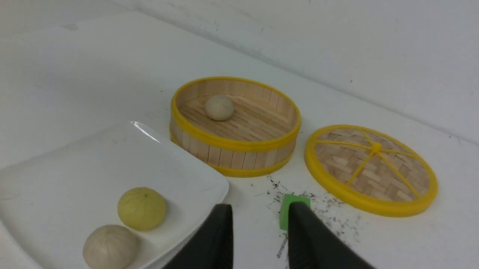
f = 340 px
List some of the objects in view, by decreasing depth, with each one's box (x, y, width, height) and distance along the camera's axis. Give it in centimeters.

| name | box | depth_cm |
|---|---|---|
| beige round bun | [205, 95, 29, 26] | 58.0 |
| bamboo steamer basket | [170, 77, 131, 100] | 56.9 |
| woven bamboo steamer lid | [305, 125, 133, 92] | 53.7 |
| white tray | [0, 123, 229, 146] | 42.4 |
| beige round bun | [83, 225, 56, 44] | 34.0 |

